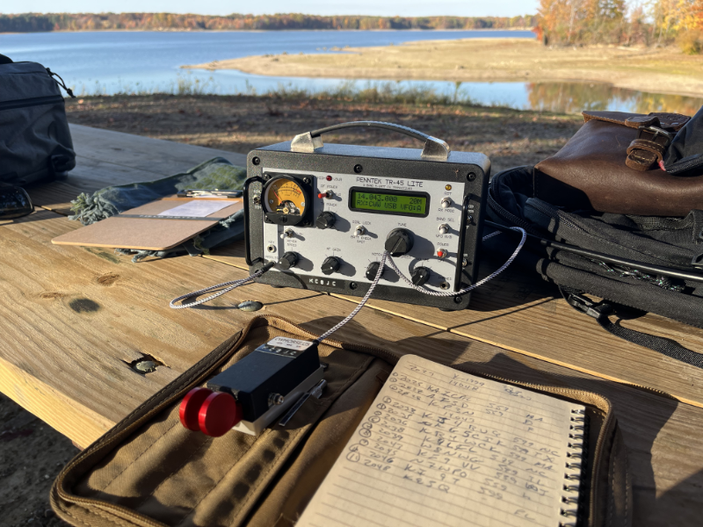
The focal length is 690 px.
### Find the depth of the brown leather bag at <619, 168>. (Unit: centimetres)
66.6

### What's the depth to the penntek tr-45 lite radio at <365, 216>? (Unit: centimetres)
63.0

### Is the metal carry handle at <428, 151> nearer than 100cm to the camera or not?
Yes.

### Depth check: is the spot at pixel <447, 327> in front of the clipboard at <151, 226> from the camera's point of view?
Yes.

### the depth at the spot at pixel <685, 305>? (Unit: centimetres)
58.9

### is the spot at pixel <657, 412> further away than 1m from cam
No.

